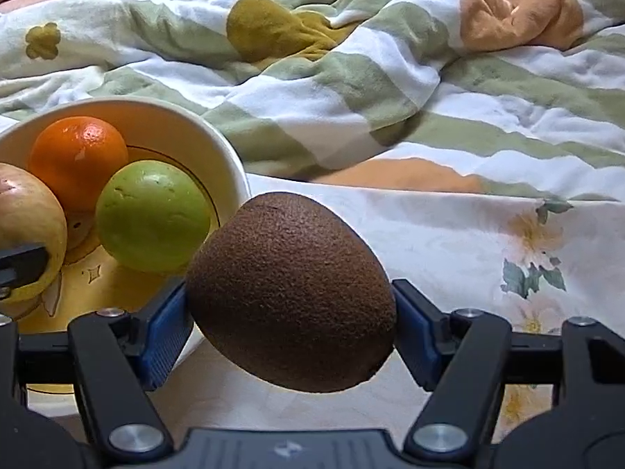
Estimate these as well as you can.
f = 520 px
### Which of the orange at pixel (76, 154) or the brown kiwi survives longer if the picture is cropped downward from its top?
the brown kiwi

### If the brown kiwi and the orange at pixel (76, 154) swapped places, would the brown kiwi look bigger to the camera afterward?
no

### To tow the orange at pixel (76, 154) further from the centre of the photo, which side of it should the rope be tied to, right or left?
left

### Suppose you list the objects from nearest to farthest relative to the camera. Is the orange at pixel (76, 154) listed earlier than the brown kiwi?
no

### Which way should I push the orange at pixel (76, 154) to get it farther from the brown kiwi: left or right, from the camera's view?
left

